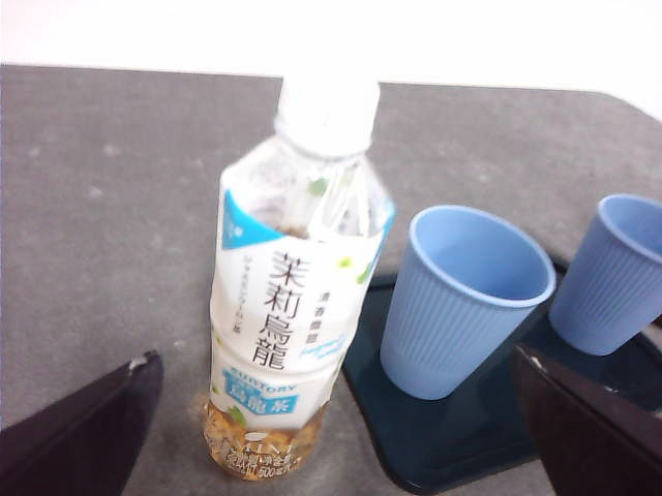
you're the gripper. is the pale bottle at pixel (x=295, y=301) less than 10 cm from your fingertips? yes
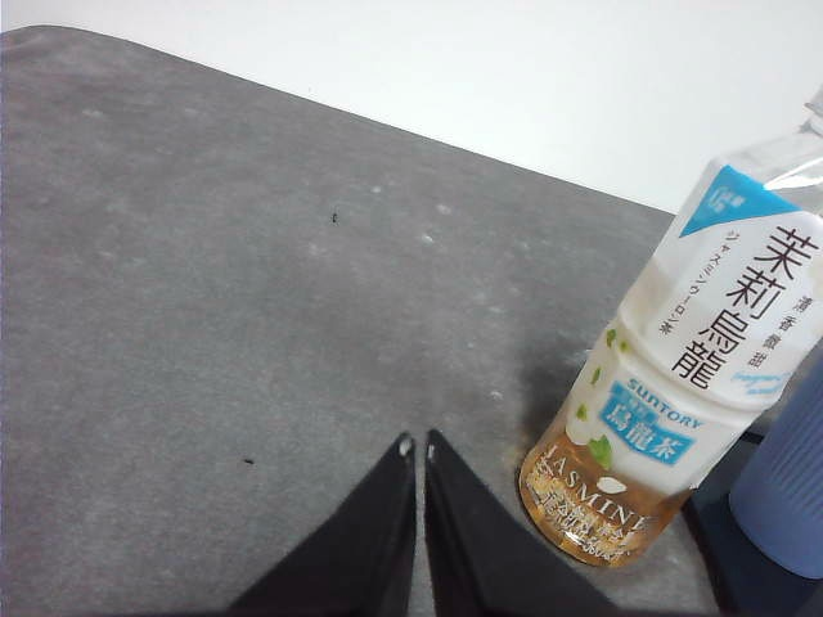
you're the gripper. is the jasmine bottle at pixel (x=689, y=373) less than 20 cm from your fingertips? yes
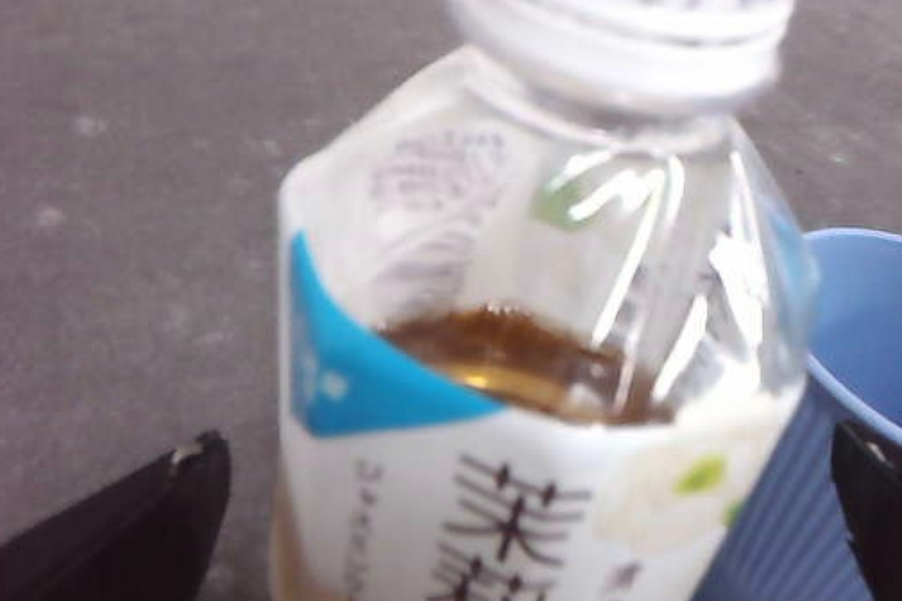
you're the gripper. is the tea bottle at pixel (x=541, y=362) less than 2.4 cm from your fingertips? no
